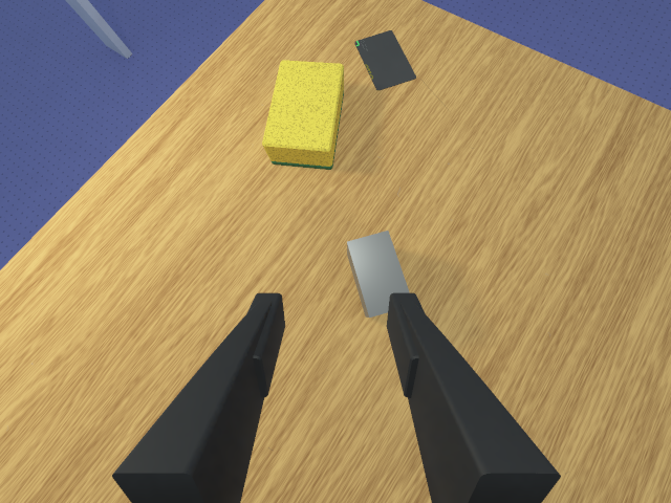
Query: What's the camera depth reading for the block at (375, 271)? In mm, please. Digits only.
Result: 221
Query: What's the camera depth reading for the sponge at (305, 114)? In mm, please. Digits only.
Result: 276
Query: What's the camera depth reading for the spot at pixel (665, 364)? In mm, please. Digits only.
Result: 239
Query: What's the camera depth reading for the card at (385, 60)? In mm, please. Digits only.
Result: 334
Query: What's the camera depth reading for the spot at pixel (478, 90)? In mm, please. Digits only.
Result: 318
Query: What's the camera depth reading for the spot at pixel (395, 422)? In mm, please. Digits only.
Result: 238
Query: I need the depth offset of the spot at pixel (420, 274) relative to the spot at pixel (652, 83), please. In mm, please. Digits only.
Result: -867
